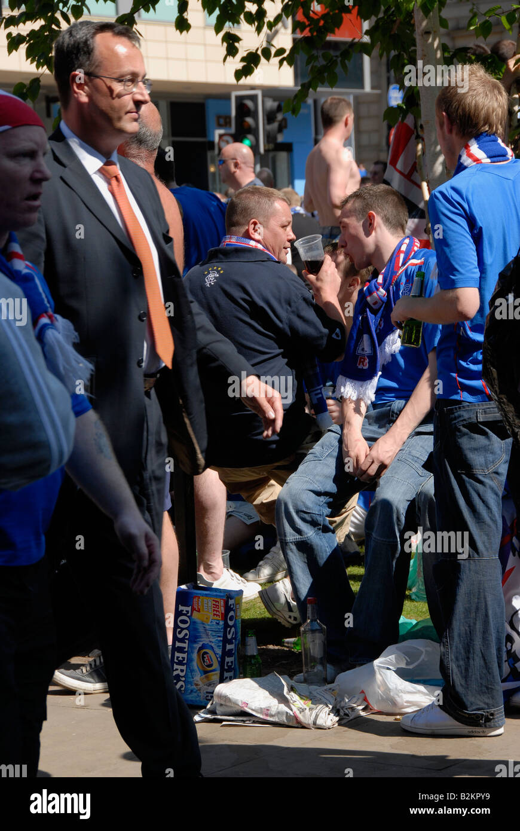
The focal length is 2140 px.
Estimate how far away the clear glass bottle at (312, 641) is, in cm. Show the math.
Edge pixels: (311, 597), (315, 685)
Actual size ≈ 37.0 cm
Apparent size = √((315 − 311)² + (685 − 597)²) = 88 px
Depth = focal length × actual size ÷ apparent size = 2140 × 37.0 ÷ 88 = 899.8 cm
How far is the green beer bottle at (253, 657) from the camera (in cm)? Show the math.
Edge pixels: (252, 631), (252, 678)
Actual size ≈ 20.6 cm
Apparent size = 678 − 631 = 47 px
Depth = focal length × actual size ÷ apparent size = 2140 × 20.6 ÷ 47 = 938.0 cm
